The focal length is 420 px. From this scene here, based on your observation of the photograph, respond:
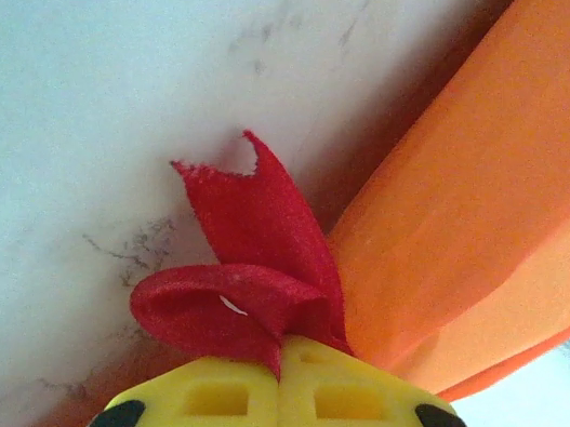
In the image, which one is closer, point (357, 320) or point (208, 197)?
point (208, 197)

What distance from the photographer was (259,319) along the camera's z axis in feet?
0.261

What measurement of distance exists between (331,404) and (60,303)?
5.0cm

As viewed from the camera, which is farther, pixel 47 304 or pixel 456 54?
pixel 456 54

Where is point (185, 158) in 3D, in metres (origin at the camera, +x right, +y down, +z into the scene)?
(-0.016, -0.009, 0.066)

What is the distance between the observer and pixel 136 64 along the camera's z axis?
4.8 cm

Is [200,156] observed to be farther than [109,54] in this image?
Yes

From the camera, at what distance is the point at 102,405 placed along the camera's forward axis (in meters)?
0.128

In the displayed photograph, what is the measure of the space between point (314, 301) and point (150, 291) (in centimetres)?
3.1

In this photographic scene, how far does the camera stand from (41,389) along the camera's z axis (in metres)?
0.092

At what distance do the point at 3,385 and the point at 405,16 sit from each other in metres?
0.104

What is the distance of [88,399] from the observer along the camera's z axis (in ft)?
0.382

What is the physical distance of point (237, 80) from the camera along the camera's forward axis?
0.201 feet

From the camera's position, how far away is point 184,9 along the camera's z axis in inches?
1.84

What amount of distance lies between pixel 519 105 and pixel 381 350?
2.39 inches

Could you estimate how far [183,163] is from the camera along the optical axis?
6.7cm

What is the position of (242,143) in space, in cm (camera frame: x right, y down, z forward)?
(-0.7, -1.2, 7.4)
